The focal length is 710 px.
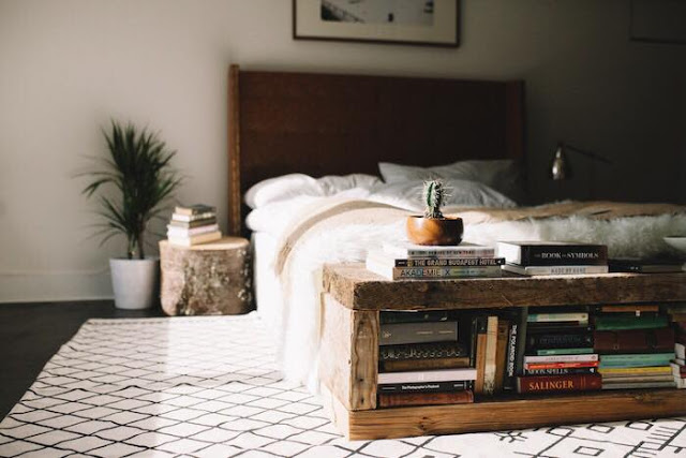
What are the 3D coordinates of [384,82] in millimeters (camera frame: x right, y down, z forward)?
(271, -966, 4672)

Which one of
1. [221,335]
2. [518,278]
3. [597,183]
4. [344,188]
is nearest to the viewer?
[518,278]

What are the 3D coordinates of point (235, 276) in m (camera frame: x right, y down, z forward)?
(-0.59, 0.26, 3.87)

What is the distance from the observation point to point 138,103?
4.41 m

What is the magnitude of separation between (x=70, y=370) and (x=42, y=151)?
2040 mm

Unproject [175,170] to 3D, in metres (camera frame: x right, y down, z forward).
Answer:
(-1.06, -0.37, 4.49)

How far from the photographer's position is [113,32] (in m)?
4.35

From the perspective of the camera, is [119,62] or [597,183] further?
[597,183]

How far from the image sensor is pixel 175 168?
177 inches

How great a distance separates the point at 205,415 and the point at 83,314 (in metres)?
2.00

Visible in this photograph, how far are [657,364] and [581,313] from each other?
1.00 feet

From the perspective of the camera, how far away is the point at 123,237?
445cm

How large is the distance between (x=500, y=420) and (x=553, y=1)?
3.94 meters

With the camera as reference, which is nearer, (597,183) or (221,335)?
(221,335)

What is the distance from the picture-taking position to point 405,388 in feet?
6.39

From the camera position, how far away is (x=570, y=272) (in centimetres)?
205

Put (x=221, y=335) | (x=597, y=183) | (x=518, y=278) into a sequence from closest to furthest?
1. (x=518, y=278)
2. (x=221, y=335)
3. (x=597, y=183)

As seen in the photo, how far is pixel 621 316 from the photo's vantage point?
215 cm

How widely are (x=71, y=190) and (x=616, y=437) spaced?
3.50 m

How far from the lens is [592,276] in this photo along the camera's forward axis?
2041 mm

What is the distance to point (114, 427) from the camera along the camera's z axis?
2.05 m

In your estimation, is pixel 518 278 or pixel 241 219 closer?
pixel 518 278

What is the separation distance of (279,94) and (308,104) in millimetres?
195
